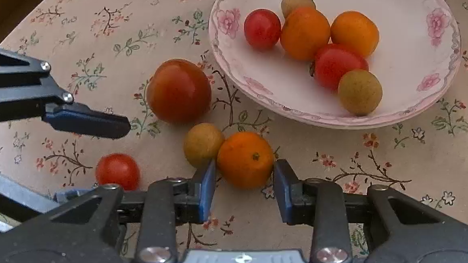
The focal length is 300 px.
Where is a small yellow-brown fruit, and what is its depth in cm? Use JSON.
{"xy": [203, 144], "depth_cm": 17.4}
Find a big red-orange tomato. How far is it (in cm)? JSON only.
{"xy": [179, 90], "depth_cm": 18.3}
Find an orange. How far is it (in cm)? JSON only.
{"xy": [245, 159], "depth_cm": 16.0}
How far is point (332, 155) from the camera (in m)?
0.18
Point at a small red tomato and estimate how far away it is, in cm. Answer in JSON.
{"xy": [117, 172], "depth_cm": 16.4}
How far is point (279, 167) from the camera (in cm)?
12.8
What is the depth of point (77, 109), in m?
0.16
